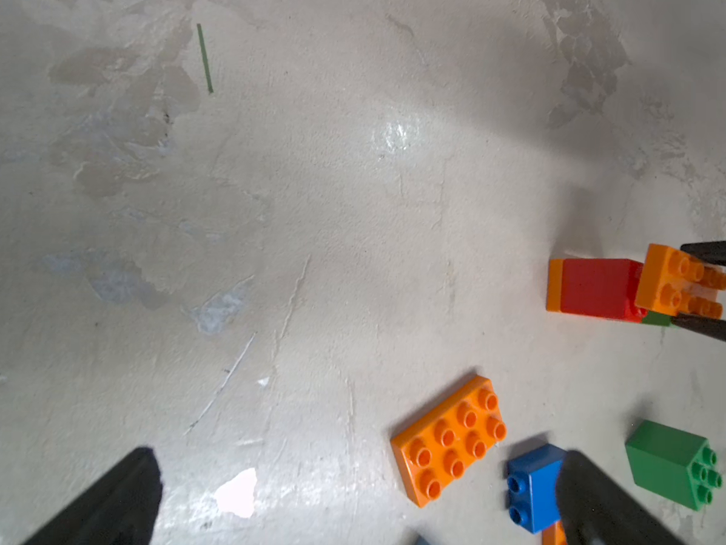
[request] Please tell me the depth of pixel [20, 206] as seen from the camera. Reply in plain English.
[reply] The camera sees pixel [20, 206] at a depth of 13.5 cm.
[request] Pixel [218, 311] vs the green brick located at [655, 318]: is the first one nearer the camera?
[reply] yep
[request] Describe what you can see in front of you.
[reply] I'm looking down at a worn, pale grey surface with scuffs and peeling patches. Orange, red, blue and green toy building bricks are grouped toward the right and bottom, and a short, thin green strip lies near the top left. Dark, blurry shapes show at the bottom edge, and black prongs reach in from the right by an orange brick.
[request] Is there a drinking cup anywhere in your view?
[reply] No, there isn't one.
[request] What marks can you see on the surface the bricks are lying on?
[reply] Scratches, scuffs and patches of peeling or worn coating.
